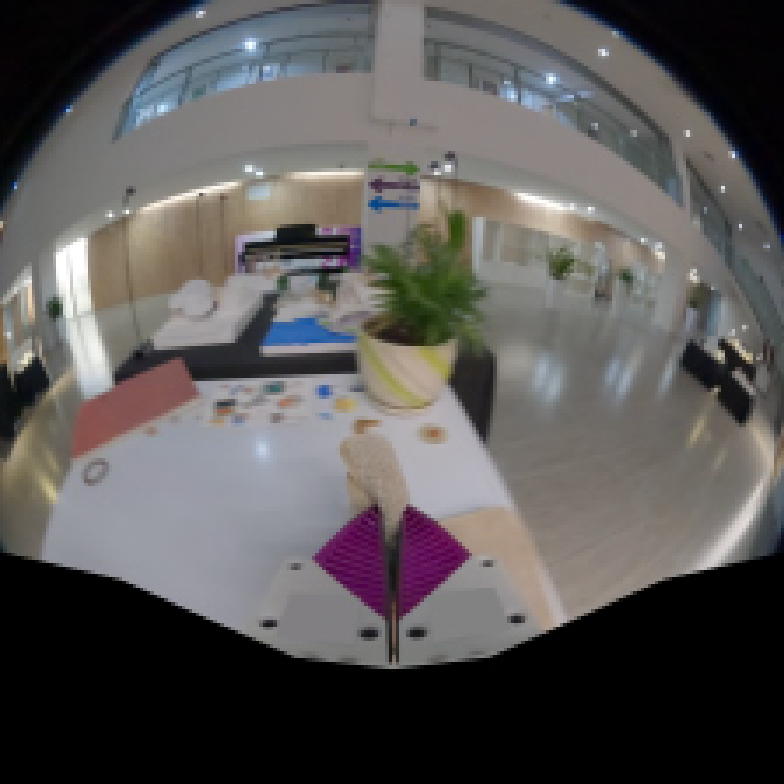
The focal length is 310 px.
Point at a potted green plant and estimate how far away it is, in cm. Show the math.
Pixel: (428, 295)
Endpoints: (384, 308), (482, 315)
Size in the image = sqrt((482 - 384)^2 + (315 - 308)^2) = 98 px
Physical size ≈ 15.7 cm
Depth = focal length * physical size / size in the image = 310 * 15.7 / 98 = 49.7 cm
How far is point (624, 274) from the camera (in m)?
4.543
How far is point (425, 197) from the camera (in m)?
4.865
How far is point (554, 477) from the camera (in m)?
1.502
